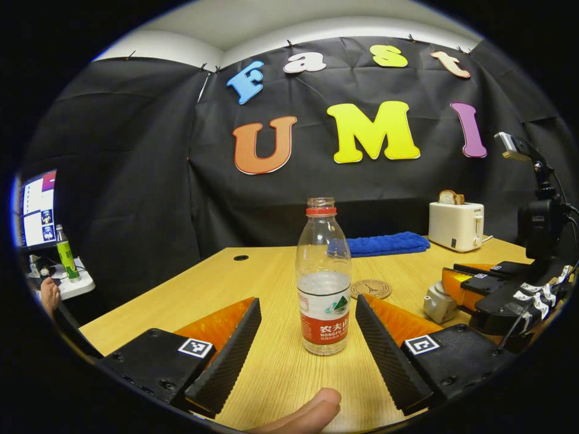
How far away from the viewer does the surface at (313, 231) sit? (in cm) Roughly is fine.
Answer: 17 centimetres
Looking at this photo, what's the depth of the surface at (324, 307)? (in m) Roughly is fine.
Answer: 0.16 metres
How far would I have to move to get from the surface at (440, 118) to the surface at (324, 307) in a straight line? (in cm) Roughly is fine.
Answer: 82 centimetres
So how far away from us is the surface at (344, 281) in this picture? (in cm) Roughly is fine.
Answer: 16 centimetres
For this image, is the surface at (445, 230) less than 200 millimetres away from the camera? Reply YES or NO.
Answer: NO
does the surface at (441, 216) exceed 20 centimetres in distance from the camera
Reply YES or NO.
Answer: YES
